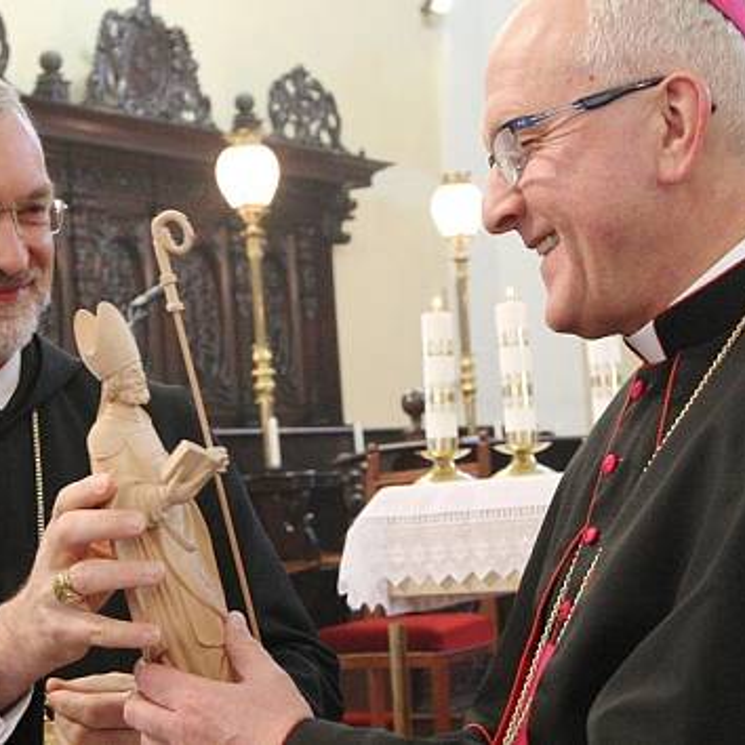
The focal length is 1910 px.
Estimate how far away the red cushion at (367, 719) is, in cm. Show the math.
Opposite edges: (343, 716), (392, 721)
Physical size ≈ 21.6 cm
Size in pixels = √((392 − 343)² + (721 − 716)²) = 49 px
Depth = focal length × physical size ÷ size in pixels = 1910 × 21.6 ÷ 49 = 842.0 cm
